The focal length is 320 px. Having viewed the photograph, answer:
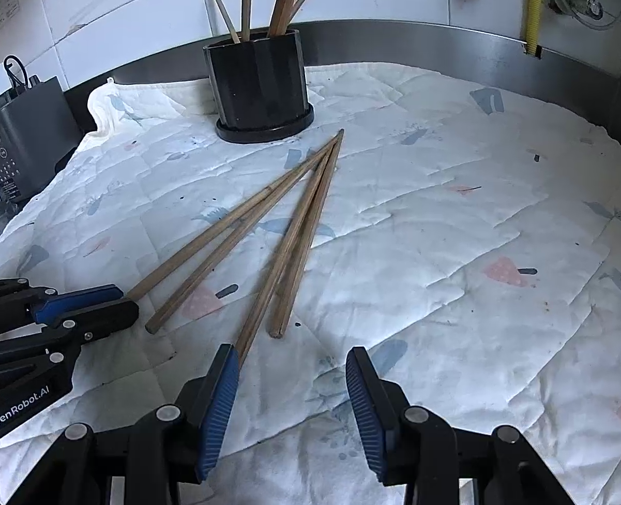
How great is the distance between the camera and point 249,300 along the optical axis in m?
0.170

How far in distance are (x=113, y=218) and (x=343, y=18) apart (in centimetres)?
37.2

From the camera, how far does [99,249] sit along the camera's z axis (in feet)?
0.715

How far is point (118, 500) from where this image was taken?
91 mm

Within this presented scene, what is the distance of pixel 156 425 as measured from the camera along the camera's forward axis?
6.6cm

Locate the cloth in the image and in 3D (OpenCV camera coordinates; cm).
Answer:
[469,248], at (10.0, -0.3, 18.2)

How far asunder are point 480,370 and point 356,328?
65 mm

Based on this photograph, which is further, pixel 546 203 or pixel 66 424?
pixel 546 203

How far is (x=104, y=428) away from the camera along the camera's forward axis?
0.116 metres

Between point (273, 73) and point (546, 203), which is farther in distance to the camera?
point (273, 73)

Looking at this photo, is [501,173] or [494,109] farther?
[494,109]

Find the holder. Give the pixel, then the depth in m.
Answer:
(260, 84), 0.280 m

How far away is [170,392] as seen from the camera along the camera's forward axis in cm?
13.3

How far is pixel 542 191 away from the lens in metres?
0.223

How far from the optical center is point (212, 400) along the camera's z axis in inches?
3.24

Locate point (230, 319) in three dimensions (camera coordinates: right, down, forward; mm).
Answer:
(-42, 35, 161)

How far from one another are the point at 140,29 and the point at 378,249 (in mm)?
500

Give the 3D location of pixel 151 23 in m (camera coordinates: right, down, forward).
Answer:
(-0.239, -0.364, 0.352)

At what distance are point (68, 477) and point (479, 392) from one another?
151 millimetres
